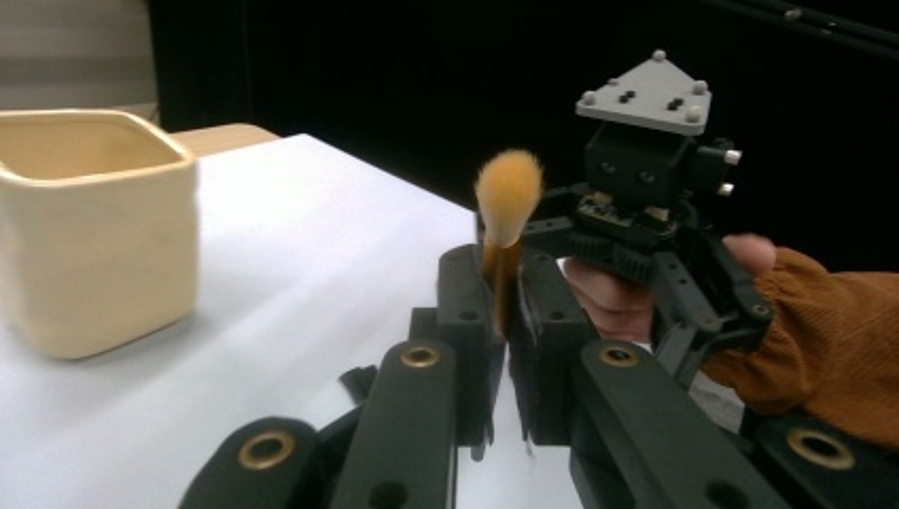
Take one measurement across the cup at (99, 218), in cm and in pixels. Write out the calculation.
True size ≈ 13.6 cm
Edge pixels: (99, 111), (99, 353)
Size in pixels = 353 − 111 = 242 px
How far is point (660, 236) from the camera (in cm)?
21.6
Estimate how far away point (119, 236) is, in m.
0.225
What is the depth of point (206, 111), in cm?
129.8
